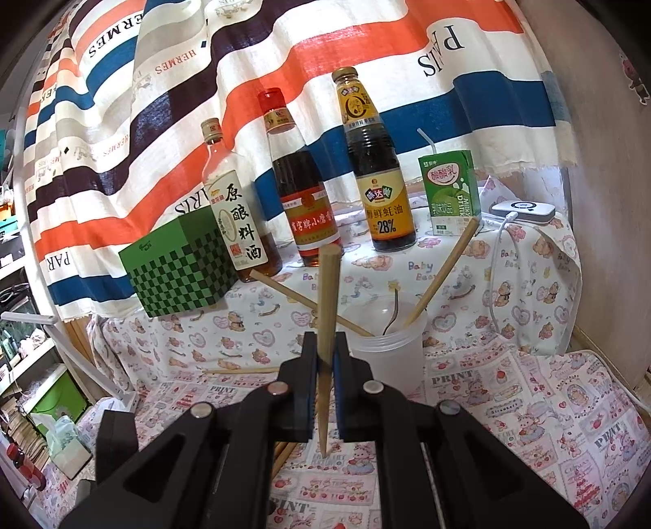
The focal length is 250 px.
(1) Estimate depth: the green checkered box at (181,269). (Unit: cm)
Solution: about 30.9 centimeters
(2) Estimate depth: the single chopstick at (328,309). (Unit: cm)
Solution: about 9.1 centimeters
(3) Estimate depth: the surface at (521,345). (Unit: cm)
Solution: about 28.1 centimeters
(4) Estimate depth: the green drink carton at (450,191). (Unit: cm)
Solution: about 26.9 centimeters
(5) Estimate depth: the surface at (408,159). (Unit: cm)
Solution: about 30.6 centimeters
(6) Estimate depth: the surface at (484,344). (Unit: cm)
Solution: about 28.3 centimeters
